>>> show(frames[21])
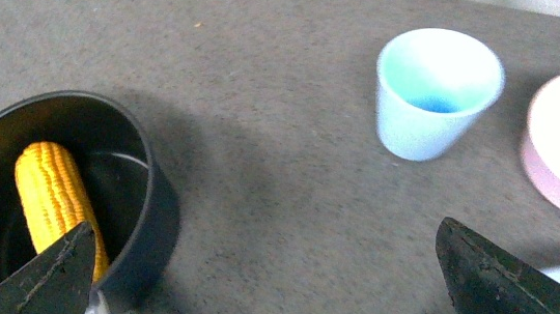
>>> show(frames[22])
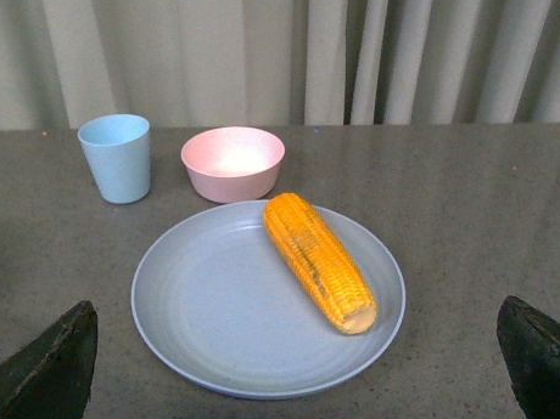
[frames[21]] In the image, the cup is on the right.
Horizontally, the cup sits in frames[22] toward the left.
